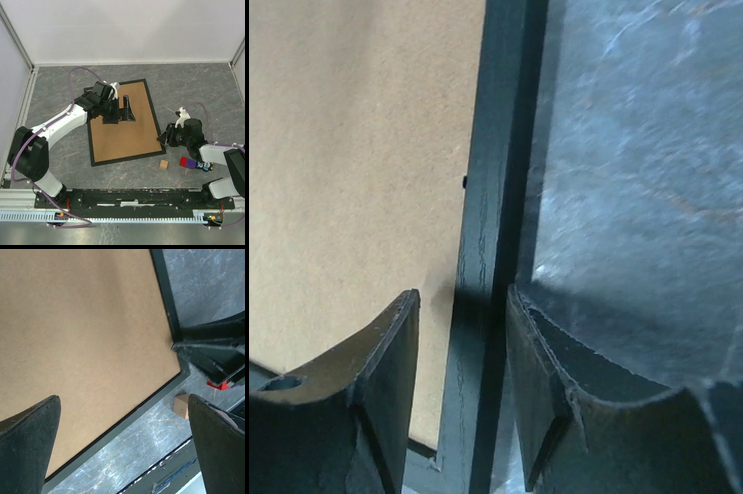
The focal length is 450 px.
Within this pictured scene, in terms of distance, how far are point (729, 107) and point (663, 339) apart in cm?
6.6

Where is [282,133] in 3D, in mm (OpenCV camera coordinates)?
(-99, -53, 199)

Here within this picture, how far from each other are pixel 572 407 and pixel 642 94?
0.333 feet

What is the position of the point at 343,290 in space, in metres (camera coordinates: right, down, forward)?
(-0.065, 0.019, 0.185)

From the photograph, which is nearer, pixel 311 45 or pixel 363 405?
pixel 363 405

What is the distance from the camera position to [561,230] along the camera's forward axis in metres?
0.146

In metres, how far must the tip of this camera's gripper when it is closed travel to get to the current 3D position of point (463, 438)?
0.051

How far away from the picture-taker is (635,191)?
0.440ft

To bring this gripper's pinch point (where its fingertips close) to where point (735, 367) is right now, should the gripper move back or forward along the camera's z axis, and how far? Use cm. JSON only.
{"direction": "back", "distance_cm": 2.6}

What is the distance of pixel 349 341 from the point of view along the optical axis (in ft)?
0.315

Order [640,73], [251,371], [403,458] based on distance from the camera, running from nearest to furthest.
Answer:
[403,458] < [640,73] < [251,371]

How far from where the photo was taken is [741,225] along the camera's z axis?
0.122 m

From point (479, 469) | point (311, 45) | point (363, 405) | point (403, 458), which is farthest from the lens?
point (311, 45)

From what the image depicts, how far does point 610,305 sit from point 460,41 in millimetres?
102

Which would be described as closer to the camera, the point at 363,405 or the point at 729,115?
the point at 363,405

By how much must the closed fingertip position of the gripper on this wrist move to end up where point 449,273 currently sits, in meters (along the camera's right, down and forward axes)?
(-0.006, -0.007, 0.011)

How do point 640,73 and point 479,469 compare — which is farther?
point 479,469

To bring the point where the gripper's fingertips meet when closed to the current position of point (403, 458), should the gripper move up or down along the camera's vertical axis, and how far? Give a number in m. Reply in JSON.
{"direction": "down", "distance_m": 0.037}

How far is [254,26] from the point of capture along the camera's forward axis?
0.206 m

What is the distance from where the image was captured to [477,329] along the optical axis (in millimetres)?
151

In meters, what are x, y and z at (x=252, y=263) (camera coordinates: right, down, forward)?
(-0.122, 0.008, 0.215)

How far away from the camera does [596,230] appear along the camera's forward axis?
0.140 m

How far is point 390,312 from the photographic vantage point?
116 millimetres

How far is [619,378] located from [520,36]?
111mm

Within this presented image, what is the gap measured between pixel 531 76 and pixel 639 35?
3.4 cm

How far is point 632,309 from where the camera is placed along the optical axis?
13.5cm

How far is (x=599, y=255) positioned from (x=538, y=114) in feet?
0.165
